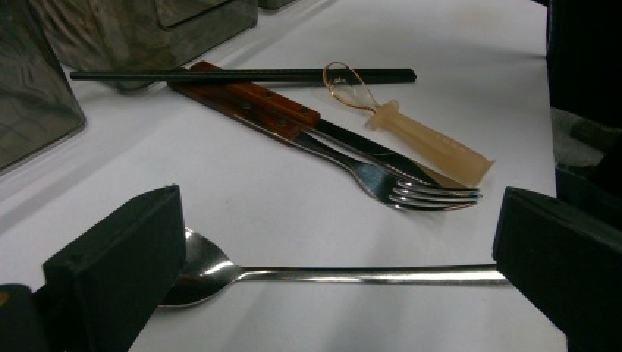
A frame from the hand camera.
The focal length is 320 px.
larger camera distance the black chopstick at (x=242, y=74) or the long steel spoon at (x=323, y=276) = the black chopstick
3D dist the long steel spoon at (x=323, y=276) to the black chopstick at (x=242, y=74) = 5.7 inches
closest to lens, pixel (x=269, y=277) or pixel (x=96, y=163) = pixel (x=269, y=277)
pixel (x=420, y=159) camera depth = 7.8 inches
real distance pixel (x=355, y=170) to pixel (x=253, y=21) = 7.4 inches
pixel (x=420, y=159) / pixel (x=462, y=69) distance = 5.8 inches
